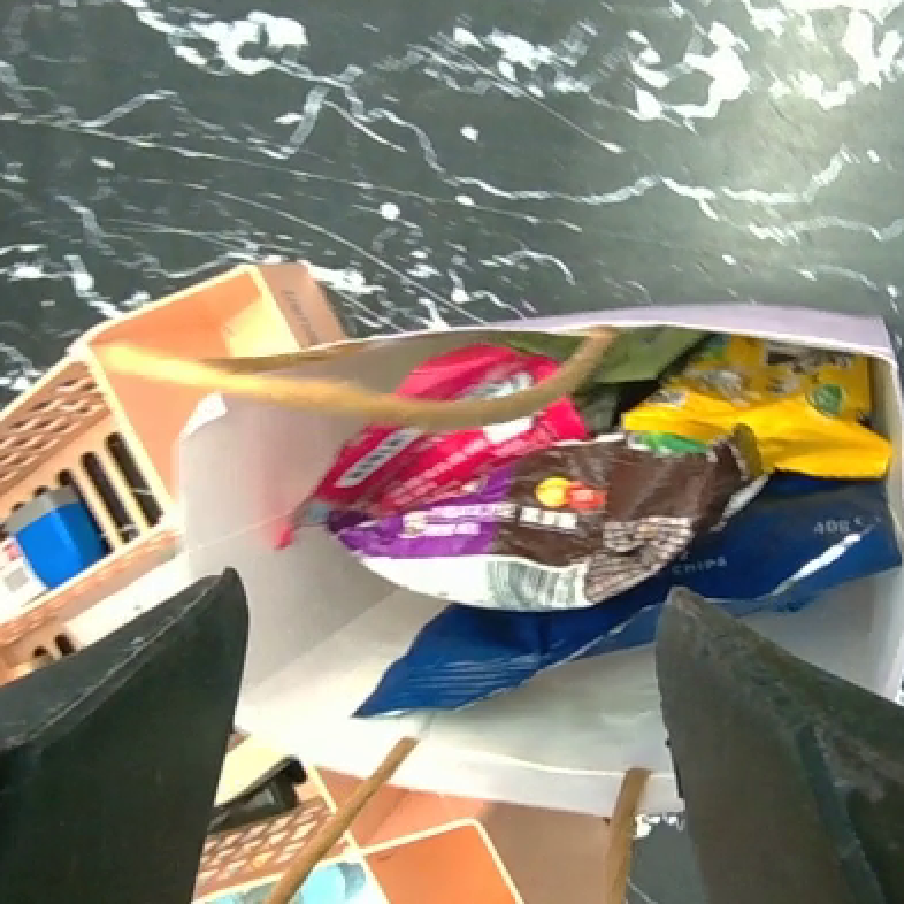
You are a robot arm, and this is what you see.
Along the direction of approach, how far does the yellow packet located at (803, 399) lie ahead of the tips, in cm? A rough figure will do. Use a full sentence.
The approach-axis offset between the TCP and the yellow packet located at (803, 399) is 8 centimetres.
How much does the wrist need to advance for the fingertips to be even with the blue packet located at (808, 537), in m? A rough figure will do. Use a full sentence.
The forward offset of the blue packet located at (808, 537) from the gripper's fingertips along the gripper's pointing direction is 0.04 metres.
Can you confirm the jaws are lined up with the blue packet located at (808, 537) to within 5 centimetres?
nope
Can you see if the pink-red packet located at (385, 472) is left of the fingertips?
yep
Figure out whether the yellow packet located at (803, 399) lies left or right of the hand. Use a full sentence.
To bring the tool in line with the yellow packet located at (803, 399), nudge it right.
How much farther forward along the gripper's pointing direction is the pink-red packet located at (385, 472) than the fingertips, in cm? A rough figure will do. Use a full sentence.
In the gripper's forward direction, the gap from the tips to the pink-red packet located at (385, 472) measures 8 centimetres.
